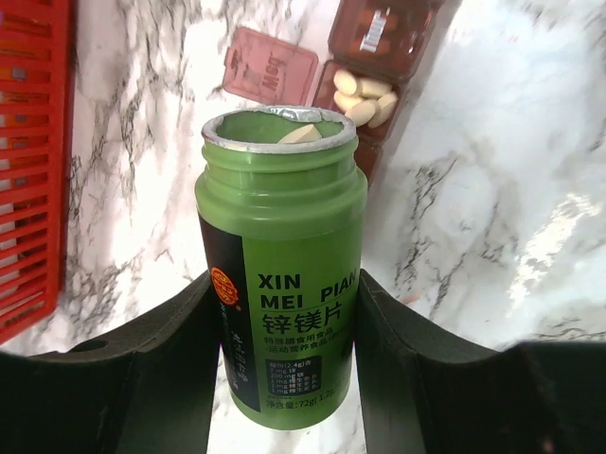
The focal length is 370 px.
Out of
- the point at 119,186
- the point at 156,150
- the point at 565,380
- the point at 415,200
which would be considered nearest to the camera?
the point at 565,380

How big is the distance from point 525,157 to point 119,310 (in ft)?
1.021

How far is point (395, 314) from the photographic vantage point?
0.313 feet

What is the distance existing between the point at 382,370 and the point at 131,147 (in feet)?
0.780

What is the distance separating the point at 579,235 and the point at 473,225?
0.139ft

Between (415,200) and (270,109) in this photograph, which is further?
(415,200)

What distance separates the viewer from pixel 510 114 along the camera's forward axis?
0.159 metres

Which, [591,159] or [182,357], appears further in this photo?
[591,159]

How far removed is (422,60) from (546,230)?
3.73 inches

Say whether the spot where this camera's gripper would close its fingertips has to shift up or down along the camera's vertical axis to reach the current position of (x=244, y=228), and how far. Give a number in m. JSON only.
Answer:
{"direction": "up", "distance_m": 0.019}

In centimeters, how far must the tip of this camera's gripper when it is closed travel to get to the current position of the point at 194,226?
12.5

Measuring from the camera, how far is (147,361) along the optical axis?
0.074 m

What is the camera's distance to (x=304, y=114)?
0.110 meters

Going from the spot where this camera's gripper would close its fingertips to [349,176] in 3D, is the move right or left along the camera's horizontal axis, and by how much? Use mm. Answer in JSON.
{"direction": "right", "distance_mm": 18}

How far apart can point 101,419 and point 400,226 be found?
6.24 inches

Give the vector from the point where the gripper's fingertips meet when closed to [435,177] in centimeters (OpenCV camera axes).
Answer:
(6.9, -4.5, 2.9)

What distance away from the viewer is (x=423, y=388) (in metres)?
0.058

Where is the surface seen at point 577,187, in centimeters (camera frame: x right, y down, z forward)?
(11.5, -1.9, 15.5)

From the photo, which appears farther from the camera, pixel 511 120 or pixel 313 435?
pixel 313 435

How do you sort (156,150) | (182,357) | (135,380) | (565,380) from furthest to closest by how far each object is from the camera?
(156,150) > (182,357) > (135,380) > (565,380)

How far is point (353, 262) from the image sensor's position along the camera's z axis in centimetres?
10.6

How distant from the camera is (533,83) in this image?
15.2cm

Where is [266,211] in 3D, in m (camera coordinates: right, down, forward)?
(-0.009, -0.005, 0.088)

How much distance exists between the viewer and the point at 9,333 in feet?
0.975

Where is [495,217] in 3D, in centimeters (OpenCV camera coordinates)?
(8.8, -0.7, 17.1)

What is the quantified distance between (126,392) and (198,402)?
1.86 inches

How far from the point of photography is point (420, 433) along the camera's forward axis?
2.59 inches
